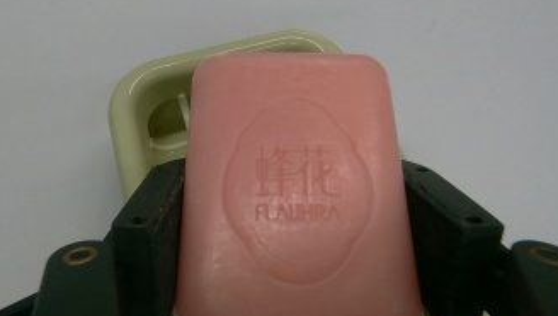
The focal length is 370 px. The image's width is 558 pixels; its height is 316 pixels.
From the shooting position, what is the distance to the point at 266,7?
184mm

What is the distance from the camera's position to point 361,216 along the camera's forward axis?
0.238ft

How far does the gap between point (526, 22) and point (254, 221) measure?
0.645 ft

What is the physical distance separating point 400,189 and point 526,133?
0.119m

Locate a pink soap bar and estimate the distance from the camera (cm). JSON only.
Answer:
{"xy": [300, 208], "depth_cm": 7.1}

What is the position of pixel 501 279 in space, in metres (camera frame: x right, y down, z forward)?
(0.038, 0.021, 0.066)

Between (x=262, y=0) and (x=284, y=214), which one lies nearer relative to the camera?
(x=284, y=214)

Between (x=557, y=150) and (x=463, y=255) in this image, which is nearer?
(x=463, y=255)

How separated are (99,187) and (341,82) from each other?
0.101m

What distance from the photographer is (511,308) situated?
0.210 feet

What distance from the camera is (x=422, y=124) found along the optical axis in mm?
163

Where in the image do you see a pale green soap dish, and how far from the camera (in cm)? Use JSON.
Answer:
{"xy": [145, 109], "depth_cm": 12.3}

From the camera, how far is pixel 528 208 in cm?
15.0

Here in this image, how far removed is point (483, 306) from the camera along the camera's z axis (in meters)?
0.070

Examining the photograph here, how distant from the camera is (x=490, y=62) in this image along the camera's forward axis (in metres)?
0.182

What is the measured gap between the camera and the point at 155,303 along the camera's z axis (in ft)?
0.213

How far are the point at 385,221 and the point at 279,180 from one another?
0.073ft

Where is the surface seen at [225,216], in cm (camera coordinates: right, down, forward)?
(-1.0, 1.1, 7.1)
